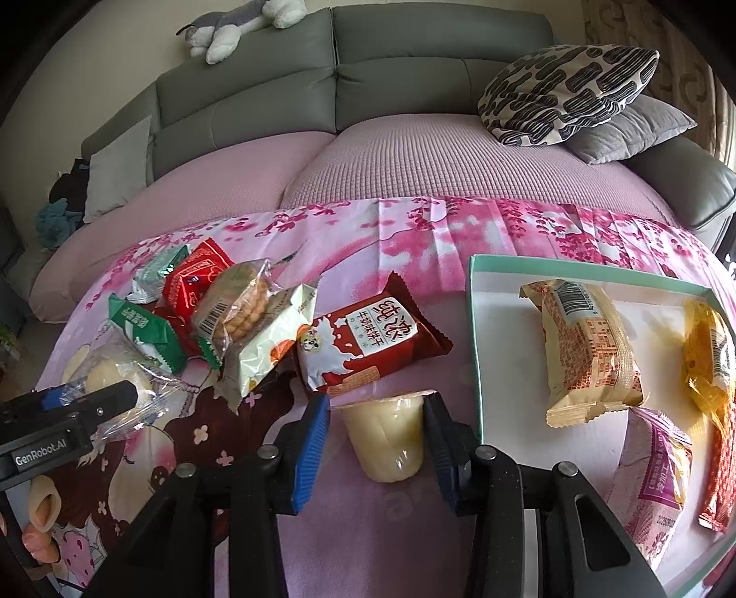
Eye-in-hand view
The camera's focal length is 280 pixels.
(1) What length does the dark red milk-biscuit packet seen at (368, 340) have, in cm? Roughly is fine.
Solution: It's about 7 cm long.
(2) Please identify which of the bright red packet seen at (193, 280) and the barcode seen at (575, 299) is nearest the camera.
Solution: the barcode
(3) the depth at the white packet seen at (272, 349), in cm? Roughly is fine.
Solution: Close to 14 cm.
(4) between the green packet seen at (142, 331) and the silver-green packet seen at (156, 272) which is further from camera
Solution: The more distant is the silver-green packet.
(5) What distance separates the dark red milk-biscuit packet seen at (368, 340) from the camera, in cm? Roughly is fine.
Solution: The depth is 15 cm.
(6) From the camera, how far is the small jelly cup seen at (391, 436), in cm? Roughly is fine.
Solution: 11 cm or so.
